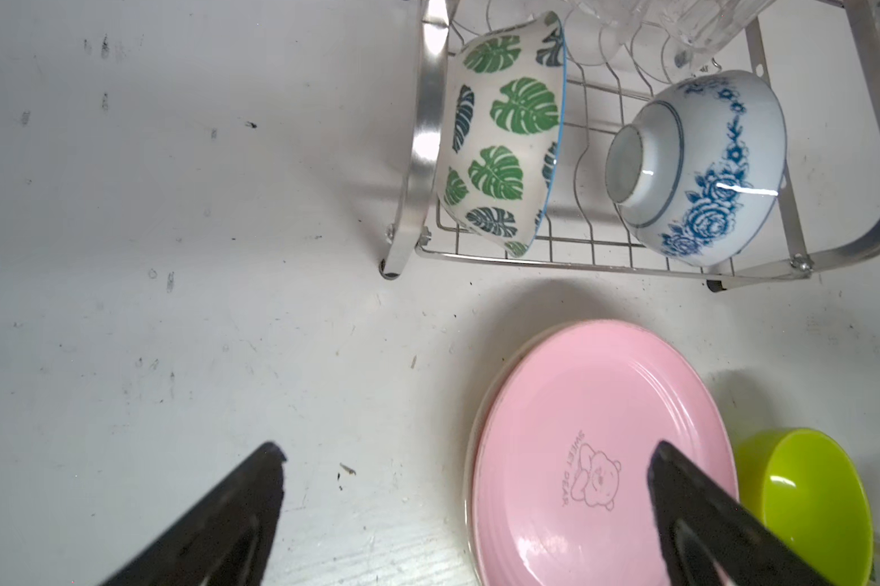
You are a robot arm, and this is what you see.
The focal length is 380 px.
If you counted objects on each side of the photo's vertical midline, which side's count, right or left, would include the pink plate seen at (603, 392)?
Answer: right
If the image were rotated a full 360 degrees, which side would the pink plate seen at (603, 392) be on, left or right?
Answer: right
